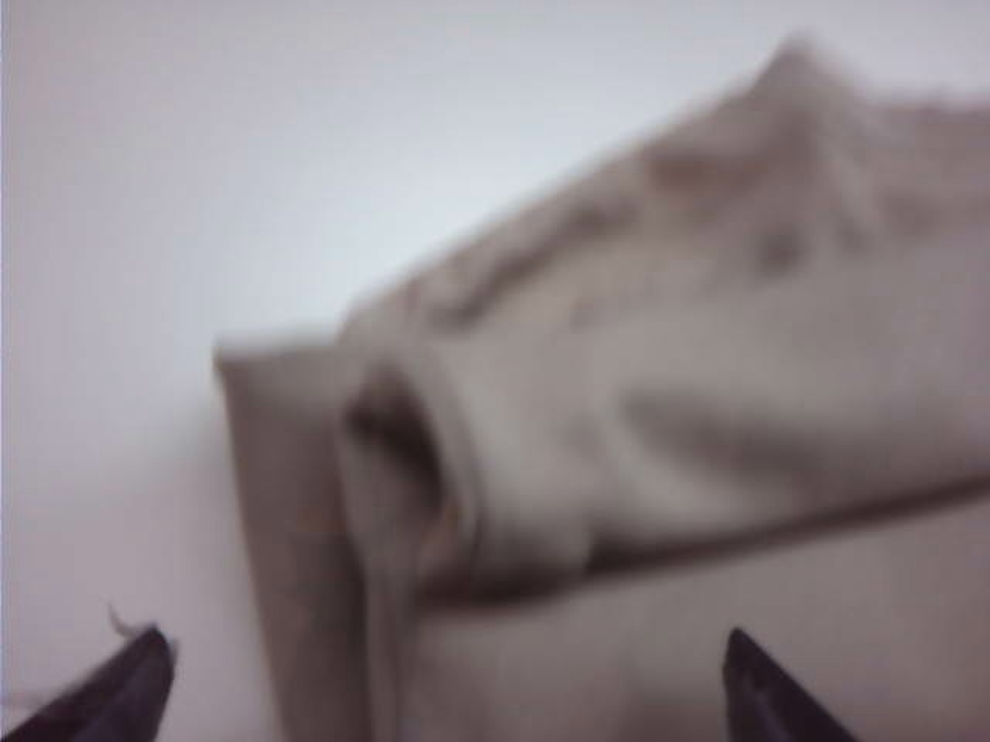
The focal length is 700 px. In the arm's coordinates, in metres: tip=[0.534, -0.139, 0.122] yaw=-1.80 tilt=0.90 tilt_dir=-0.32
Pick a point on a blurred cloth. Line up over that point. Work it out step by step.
Blurred cloth: pixel (650, 449)
Where the gripper would land: (435, 654)
Offset right in the image ≈ 0.035 m
Offset up in the image ≈ 0.034 m
Image right, in the arm's axes = (cos(yaw), sin(yaw)) = (cos(-1.80), sin(-1.80)) = (-0.227, -0.974)
Image up, in the arm's axes = (-sin(yaw), cos(yaw)) = (0.974, -0.227)
Move = offset right × image right + offset up × image up = 0.035 × (-0.227, -0.974) + 0.034 × (0.974, -0.227) = (0.025, -0.042) m
Goal = tip + move = (0.534, -0.139) + (0.025, -0.042) = (0.559, -0.181) m
Length of the move = √(0.025² + (-0.042)²) = 0.049 m
Lined up already (within 0.02 m)? 0.049 ≥ 0.02, so no
